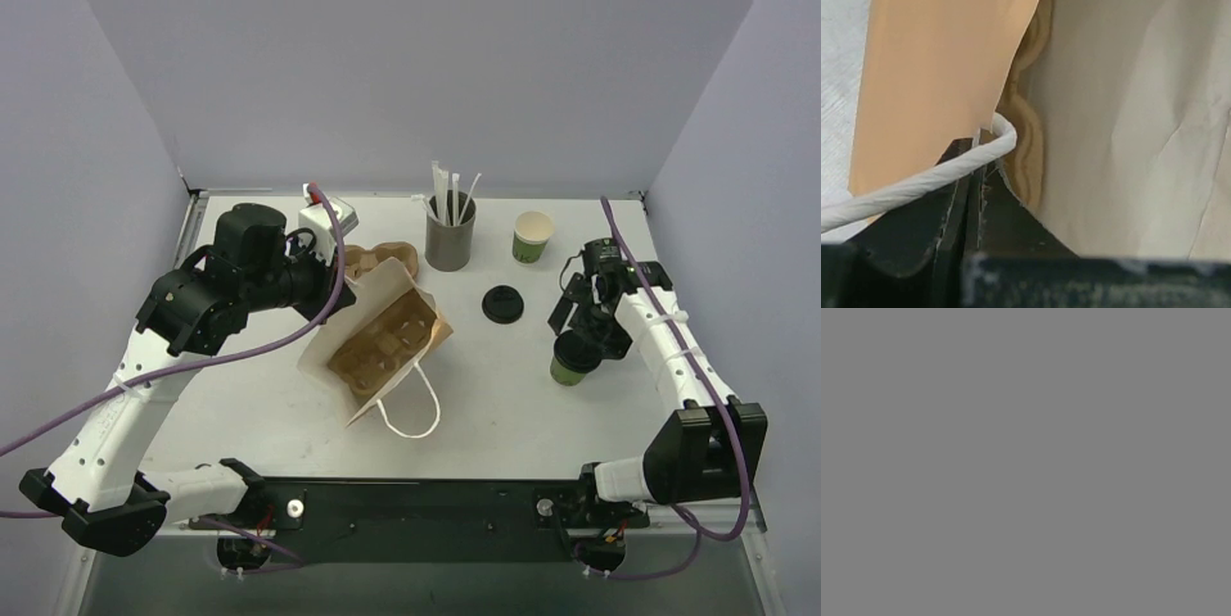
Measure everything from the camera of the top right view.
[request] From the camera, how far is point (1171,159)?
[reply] 25.3 cm
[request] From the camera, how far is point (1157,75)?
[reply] 25.0 cm
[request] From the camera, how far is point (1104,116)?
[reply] 26.8 cm
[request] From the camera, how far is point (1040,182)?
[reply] 27.8 cm
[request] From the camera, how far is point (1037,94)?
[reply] 27.2 cm
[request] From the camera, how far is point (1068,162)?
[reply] 27.7 cm
